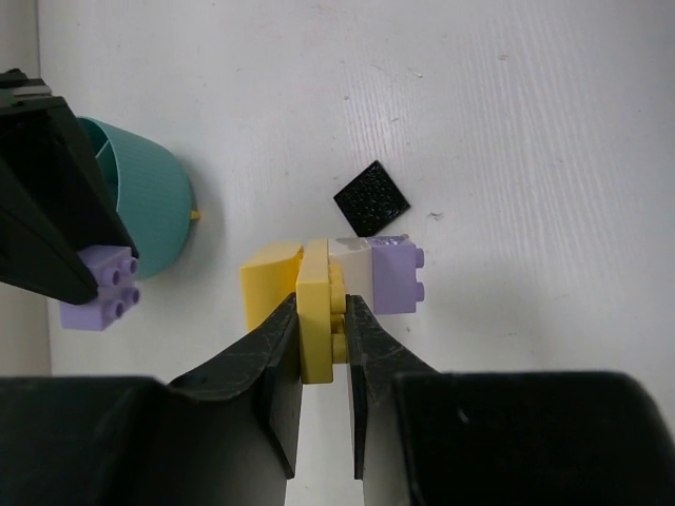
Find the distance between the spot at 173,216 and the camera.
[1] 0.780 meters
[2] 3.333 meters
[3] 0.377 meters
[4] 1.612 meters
[3]
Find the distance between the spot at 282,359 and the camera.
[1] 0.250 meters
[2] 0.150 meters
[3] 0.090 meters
[3]
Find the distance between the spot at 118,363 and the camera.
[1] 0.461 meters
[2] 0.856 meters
[1]
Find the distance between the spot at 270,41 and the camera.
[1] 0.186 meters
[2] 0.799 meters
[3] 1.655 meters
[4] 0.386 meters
[4]
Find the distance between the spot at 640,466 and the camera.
0.031 meters
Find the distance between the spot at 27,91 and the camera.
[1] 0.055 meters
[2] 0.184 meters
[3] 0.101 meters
[2]
